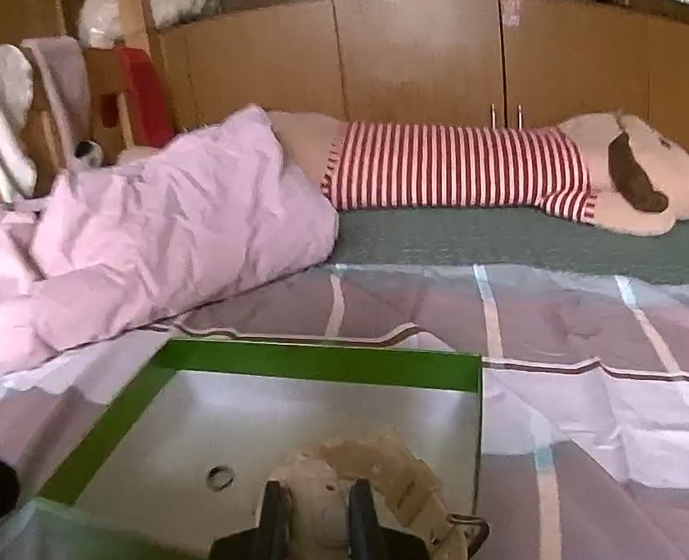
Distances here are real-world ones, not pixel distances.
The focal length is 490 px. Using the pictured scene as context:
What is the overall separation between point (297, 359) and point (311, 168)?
618 mm

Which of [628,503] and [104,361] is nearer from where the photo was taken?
[628,503]

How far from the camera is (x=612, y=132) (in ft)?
2.833

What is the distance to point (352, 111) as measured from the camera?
115.5cm

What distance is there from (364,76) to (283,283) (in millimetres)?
679

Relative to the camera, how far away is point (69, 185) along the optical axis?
618mm

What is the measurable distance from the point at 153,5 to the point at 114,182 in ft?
2.318

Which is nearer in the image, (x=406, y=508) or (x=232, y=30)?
(x=406, y=508)

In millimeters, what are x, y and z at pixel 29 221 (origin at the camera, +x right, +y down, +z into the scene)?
(-471, -109, 632)

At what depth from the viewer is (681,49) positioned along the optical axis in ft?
3.054

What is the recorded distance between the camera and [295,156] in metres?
0.953

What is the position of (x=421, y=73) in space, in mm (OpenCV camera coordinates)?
(184, -499, 1093)

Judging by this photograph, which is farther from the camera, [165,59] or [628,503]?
[165,59]

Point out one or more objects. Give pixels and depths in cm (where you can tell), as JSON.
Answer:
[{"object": "tray", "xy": [321, 356], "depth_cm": 39.8}, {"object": "small ring", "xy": [218, 476]}, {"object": "beige beaded bracelet", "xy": [393, 465]}]

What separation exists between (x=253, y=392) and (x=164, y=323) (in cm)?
23.6

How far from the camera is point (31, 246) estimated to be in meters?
0.611

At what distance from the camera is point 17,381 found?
51.0 centimetres

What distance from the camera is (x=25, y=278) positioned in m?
0.558
